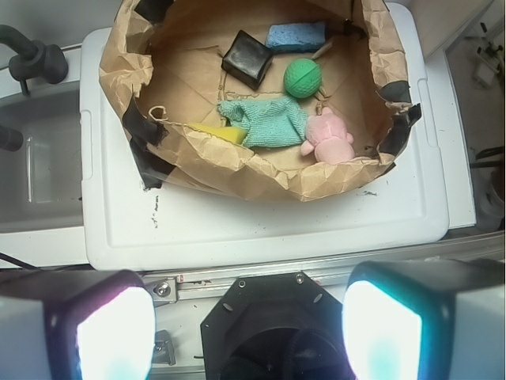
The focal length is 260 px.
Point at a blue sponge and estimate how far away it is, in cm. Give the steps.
Pixel: (288, 37)
Opposite edges: (266, 40), (324, 36)
Apparent span = √((324 - 266)² + (40 - 36)²) = 58 px
True span ≈ 7.0 cm
Depth = focal length · true span / apparent span = 260 · 7.0 / 58 = 31.4 cm
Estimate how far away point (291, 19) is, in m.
0.301
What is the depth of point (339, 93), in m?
0.297
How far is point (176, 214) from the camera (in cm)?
29.5
